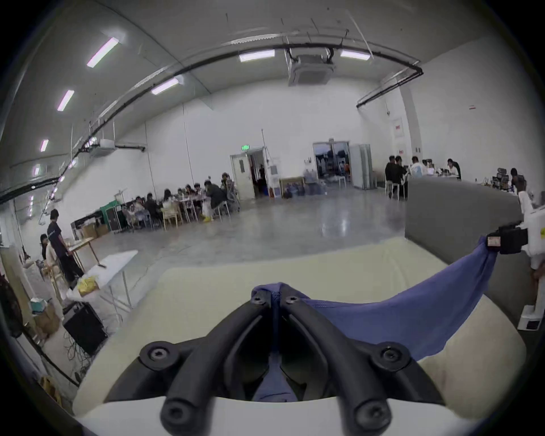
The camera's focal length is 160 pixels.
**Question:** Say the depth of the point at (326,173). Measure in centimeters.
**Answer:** 666.5 cm

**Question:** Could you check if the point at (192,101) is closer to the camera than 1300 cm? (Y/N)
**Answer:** Y

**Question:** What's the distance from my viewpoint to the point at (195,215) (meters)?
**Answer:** 4.837 m

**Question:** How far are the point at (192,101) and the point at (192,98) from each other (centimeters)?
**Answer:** 18.5 cm

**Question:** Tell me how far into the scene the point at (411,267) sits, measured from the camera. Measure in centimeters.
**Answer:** 68.4 cm

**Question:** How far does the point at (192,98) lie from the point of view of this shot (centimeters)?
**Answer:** 533.9 cm

